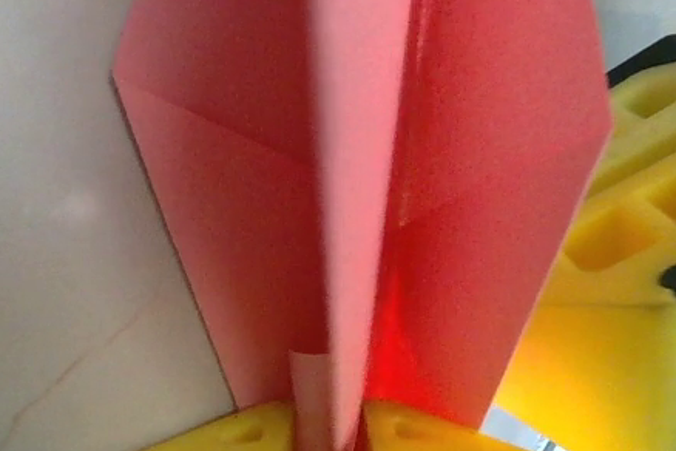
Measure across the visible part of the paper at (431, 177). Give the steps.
Real size: about 4.7 cm
Edges: (167, 222), (599, 150)
Size in the image = sqrt((599 - 167)^2 + (222 - 150)^2) = 438 px
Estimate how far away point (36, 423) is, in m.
0.07
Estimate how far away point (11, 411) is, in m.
0.06
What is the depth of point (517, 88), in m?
0.07
